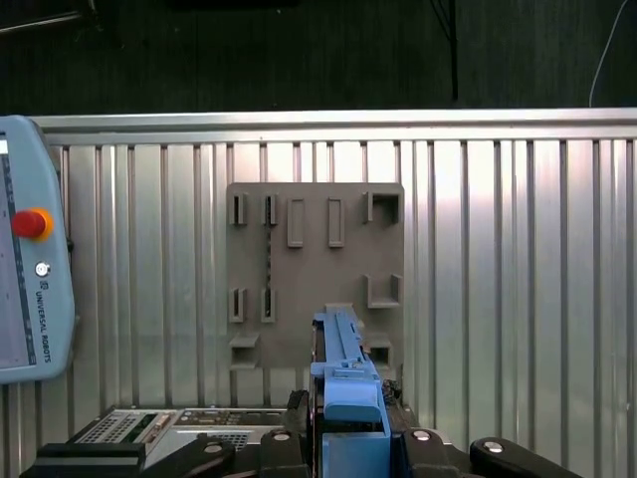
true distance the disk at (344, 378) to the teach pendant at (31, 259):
44 centimeters.
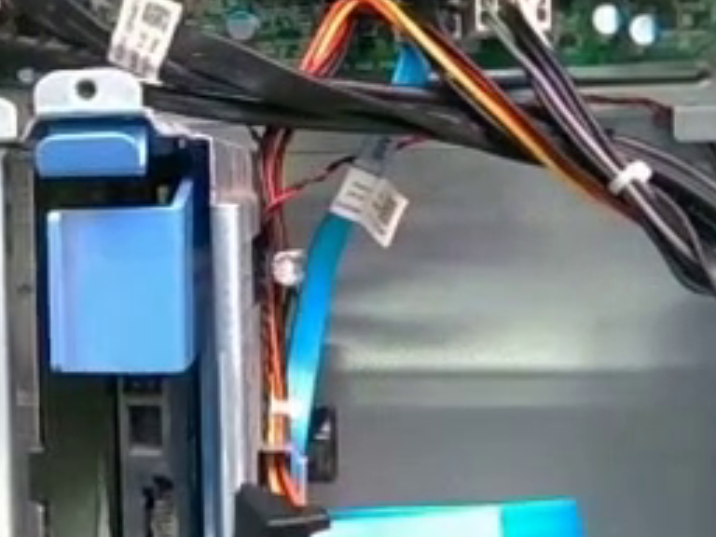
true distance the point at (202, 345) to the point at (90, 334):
2 centimeters.
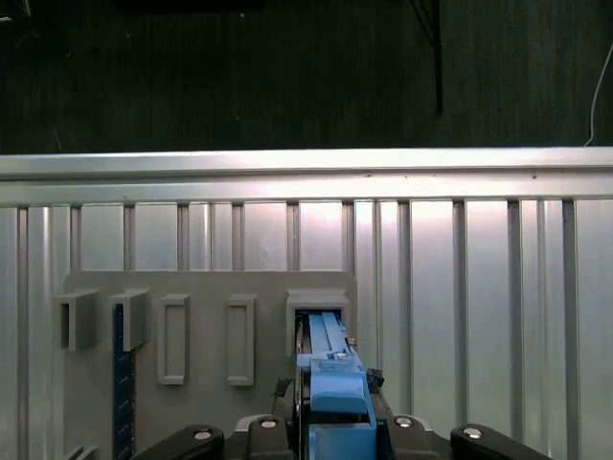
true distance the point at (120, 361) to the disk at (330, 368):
17 centimeters.
